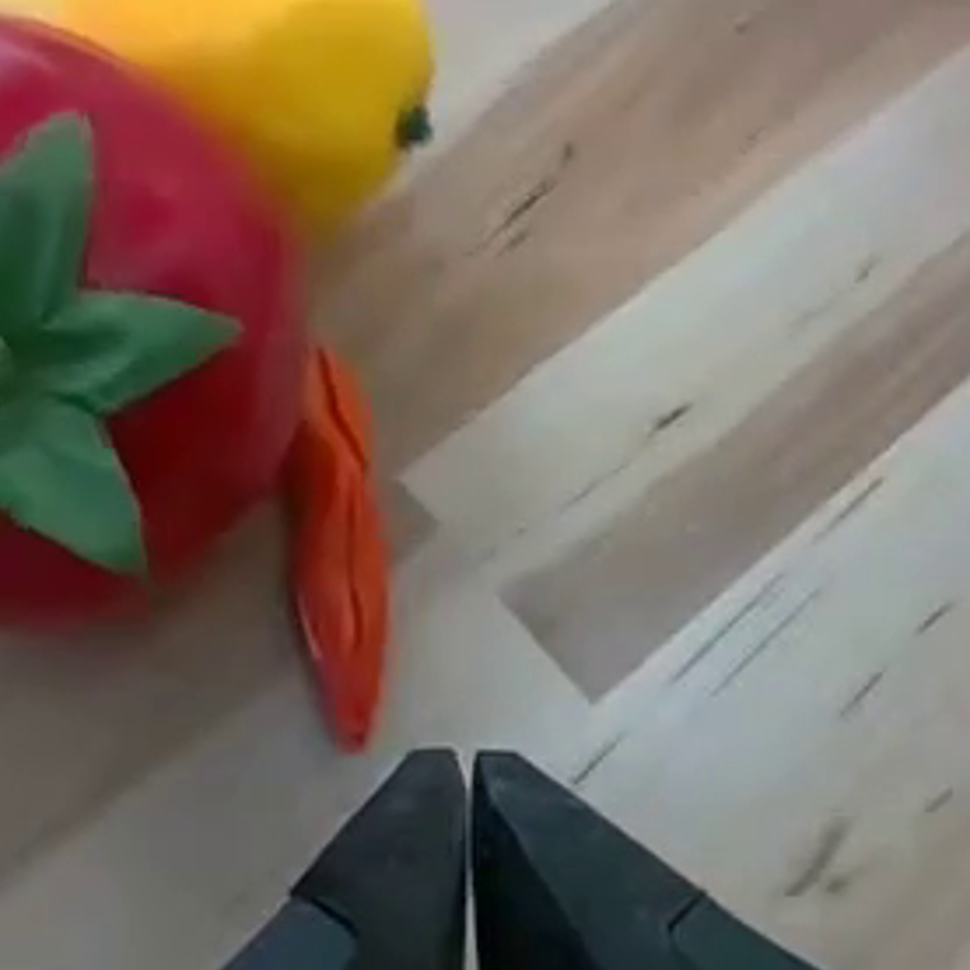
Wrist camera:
[request] If I push the yellow fruit at [288, 54] from its left side, will it move toward the centre or away from the centre of the photo? Format: JSON
[reply] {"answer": "toward the centre"}
[request] Is the horizontal gap from the thin orange-red pepper at [337, 579] to the left edge bigger than half the image width? Format: JSON
[reply] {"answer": "no"}
